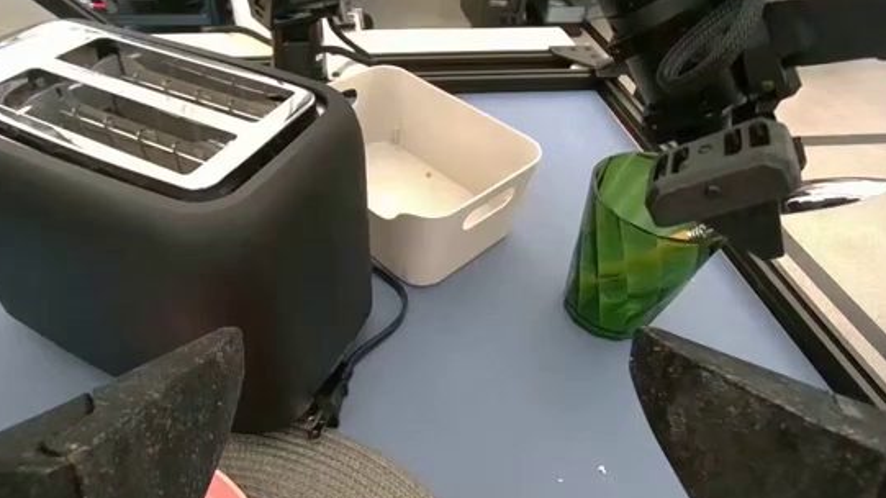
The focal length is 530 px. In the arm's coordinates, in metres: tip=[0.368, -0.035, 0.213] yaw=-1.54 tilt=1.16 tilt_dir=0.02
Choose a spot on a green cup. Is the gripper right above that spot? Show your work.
Green cup: pixel (628, 246)
Where the gripper would land: below the picture
Gap right in the picture ≈ 0.140 m
Gap up in the picture ≈ 0.169 m
Picture right, in the arm's axes = (cos(yaw), sin(yaw)) = (cos(-1.54), sin(-1.54)) = (0.031, -1.000)
Picture up, in the arm's axes = (-sin(yaw), cos(yaw)) = (1.000, 0.031)
Move = gap right × picture right + gap up × picture up = 0.140 × (0.031, -1.000) + 0.169 × (1.000, 0.031) = (0.173, -0.135) m
Goal = tip + move = (0.368, -0.035) + (0.173, -0.135) = (0.541, -0.170) m
Length of the move = √(0.173² + (-0.135)²) = 0.219 m
Lined up (within 0.02 m)? 0.219 ≥ 0.02, so no
